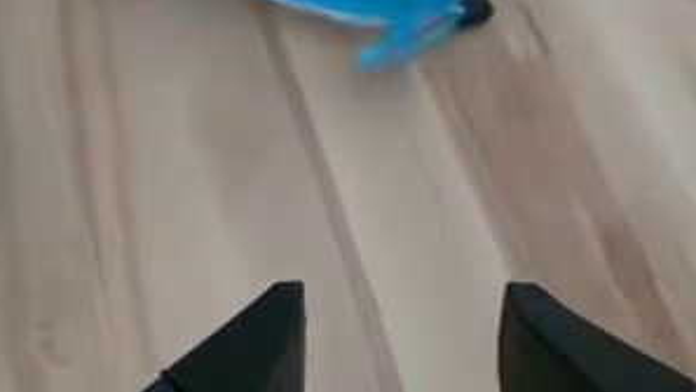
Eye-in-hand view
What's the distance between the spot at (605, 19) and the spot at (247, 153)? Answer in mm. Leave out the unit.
165
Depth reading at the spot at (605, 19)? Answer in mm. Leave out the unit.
324
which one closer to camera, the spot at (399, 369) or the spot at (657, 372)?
spot at (657, 372)
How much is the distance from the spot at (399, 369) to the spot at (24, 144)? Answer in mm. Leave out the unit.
154
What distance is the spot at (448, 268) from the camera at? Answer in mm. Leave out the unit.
271
